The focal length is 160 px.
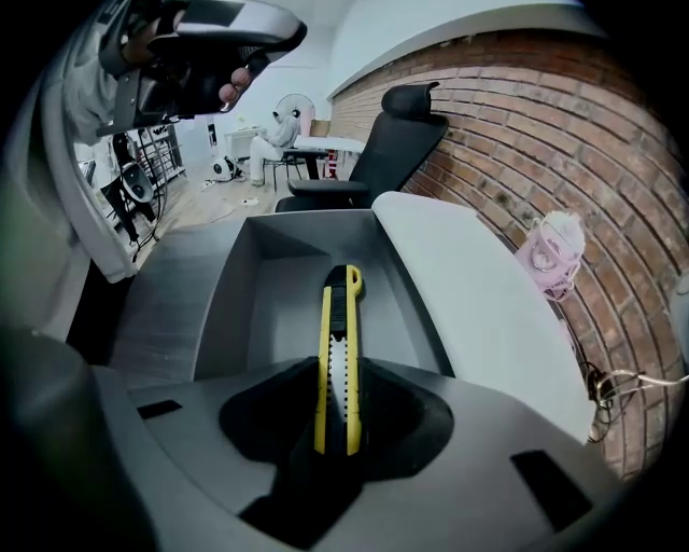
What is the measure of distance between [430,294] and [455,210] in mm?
125

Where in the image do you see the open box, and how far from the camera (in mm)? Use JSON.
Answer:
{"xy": [233, 291], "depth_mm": 105}

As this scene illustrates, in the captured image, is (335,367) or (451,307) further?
(335,367)

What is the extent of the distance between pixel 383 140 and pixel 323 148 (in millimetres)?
343

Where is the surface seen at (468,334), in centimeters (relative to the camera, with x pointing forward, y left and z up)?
(7.4, -7.1, -3.1)

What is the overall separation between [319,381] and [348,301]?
0.061 m

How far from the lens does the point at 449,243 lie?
118 millimetres

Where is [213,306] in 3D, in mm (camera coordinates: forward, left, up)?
(80, 74, -16)

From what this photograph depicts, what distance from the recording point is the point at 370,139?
28.33 inches

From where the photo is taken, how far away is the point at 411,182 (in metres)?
0.741

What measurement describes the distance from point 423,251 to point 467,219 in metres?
0.095

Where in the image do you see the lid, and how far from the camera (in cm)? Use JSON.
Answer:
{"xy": [474, 291], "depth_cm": 9.2}

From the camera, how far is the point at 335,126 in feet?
6.818

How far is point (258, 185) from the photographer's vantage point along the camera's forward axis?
2.021m

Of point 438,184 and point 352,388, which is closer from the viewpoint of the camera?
point 352,388

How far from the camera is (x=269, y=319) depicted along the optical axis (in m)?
0.131

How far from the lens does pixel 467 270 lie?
0.337 ft

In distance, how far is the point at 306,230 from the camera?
0.509ft

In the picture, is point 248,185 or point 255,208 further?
point 248,185
